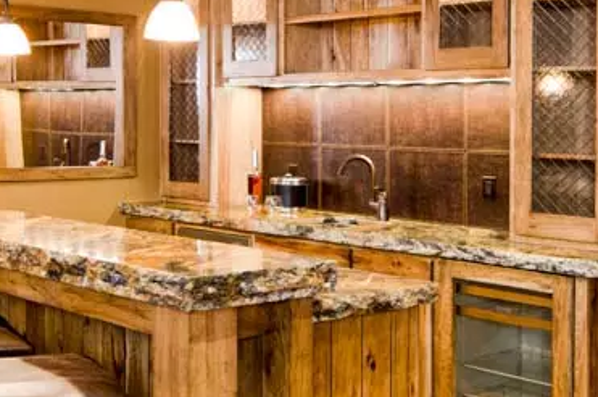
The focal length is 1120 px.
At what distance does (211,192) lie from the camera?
630 cm

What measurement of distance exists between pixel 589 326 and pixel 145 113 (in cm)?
328

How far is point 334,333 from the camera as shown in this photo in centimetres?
313

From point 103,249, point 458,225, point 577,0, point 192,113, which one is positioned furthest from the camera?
point 192,113

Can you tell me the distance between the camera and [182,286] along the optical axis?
8.57 feet

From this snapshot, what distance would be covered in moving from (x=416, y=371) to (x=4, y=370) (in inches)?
49.5

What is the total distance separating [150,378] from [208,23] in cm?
347

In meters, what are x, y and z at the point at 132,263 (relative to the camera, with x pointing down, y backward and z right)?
(0.16, -2.79, -0.42)

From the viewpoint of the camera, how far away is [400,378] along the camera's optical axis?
3342mm

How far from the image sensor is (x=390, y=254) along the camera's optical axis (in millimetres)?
4943

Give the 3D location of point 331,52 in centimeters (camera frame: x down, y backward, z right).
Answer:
(-76, -594, 16)

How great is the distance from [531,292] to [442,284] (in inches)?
15.8

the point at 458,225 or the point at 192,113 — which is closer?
the point at 458,225

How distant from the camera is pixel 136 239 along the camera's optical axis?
333 centimetres

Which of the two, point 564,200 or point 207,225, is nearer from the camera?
point 564,200

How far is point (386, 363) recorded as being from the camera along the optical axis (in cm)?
329

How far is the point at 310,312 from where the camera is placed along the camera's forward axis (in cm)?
294

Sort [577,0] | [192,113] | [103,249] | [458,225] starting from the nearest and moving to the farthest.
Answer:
1. [103,249]
2. [577,0]
3. [458,225]
4. [192,113]

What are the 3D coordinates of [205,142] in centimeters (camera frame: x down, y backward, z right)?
(-31, -631, -53)

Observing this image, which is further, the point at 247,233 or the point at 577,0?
the point at 247,233

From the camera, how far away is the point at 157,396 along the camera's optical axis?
278 centimetres

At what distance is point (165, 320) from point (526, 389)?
2.33 meters

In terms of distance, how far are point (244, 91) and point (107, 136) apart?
1.17 metres
